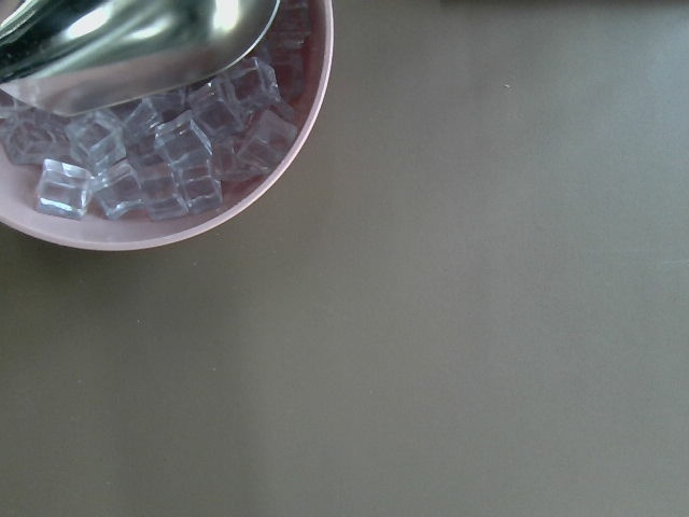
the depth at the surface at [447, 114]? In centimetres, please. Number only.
32.8
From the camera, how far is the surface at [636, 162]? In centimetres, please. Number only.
33.7
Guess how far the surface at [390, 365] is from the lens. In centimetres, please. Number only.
33.3
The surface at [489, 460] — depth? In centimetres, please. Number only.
34.0
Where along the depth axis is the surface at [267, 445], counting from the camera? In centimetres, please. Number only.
33.1
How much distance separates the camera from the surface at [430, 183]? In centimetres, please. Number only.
32.9
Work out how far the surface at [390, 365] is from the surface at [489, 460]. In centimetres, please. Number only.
9.5
